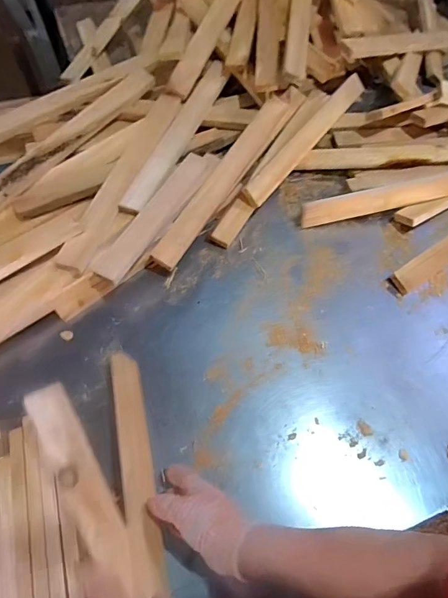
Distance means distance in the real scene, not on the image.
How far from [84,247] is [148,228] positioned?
127mm

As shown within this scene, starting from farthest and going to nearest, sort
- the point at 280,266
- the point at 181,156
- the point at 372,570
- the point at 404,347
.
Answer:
the point at 181,156
the point at 280,266
the point at 404,347
the point at 372,570

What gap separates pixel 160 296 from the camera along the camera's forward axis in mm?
735

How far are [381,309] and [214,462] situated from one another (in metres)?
0.438

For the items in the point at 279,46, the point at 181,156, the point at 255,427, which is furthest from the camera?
the point at 279,46

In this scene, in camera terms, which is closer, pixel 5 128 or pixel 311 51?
pixel 5 128

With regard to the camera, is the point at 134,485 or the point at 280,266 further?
the point at 280,266

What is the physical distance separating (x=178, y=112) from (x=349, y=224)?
485 mm

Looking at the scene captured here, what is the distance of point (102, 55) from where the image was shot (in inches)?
43.07

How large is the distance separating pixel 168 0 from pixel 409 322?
108.4 cm

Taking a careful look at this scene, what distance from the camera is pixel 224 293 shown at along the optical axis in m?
0.737

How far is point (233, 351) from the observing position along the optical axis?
0.670m

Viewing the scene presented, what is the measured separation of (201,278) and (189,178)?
0.232 meters

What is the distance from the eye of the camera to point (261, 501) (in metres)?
0.532

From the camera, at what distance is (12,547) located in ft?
1.573

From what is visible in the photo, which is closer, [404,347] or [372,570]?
[372,570]

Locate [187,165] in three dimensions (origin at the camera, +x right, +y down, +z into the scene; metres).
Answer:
(-0.081, -0.296, 0.839)

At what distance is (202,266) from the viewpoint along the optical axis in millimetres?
771

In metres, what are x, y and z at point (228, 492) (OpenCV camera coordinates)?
(0.007, 0.293, 0.534)

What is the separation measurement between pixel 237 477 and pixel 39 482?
0.288 meters

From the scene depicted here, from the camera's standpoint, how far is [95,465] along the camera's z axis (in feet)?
1.450

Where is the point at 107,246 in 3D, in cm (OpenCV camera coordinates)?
(-22.0, -9.7, 70.9)

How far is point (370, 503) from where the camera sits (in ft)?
1.768
